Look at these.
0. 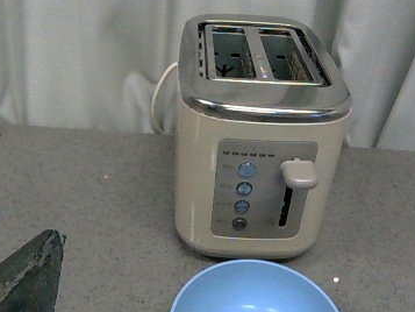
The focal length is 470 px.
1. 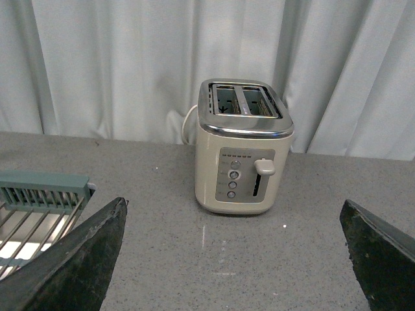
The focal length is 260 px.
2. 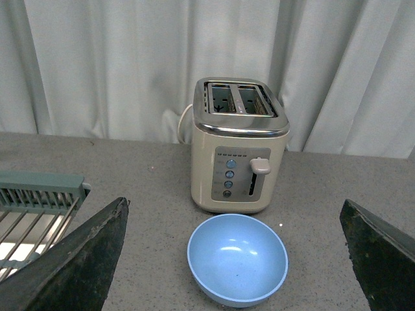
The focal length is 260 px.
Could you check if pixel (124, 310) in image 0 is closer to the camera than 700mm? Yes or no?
Yes
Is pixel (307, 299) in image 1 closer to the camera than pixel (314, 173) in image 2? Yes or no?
Yes
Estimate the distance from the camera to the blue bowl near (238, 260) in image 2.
About 399mm
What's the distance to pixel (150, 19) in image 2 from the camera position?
About 514mm
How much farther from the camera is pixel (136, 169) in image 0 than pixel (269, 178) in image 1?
181mm
